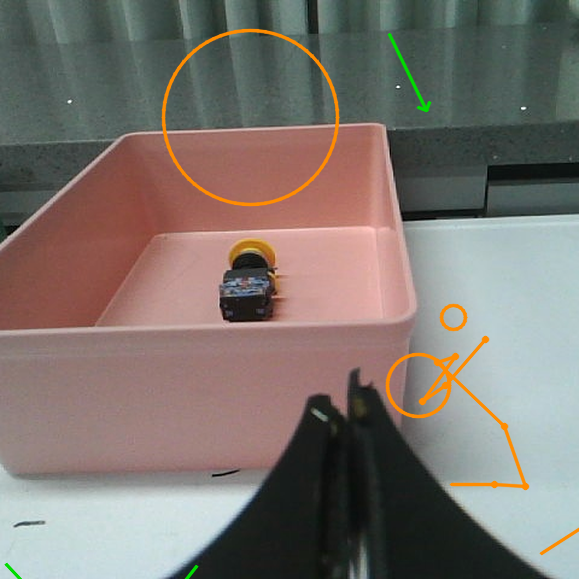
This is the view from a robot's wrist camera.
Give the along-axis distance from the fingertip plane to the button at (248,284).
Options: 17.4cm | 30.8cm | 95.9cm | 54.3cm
30.8cm
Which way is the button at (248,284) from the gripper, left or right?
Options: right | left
left
